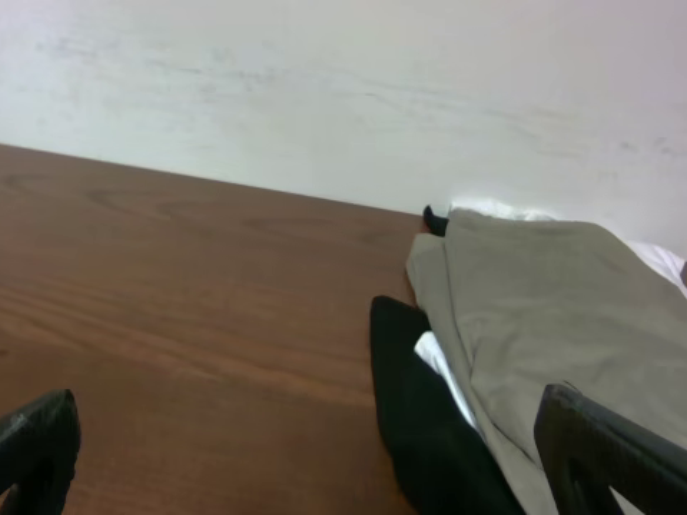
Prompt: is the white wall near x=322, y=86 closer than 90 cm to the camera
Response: yep

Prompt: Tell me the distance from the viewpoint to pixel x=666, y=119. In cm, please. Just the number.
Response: 53.8

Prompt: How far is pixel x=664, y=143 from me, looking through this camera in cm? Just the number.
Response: 55.0

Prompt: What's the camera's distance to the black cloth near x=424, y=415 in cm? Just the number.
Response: 31.8

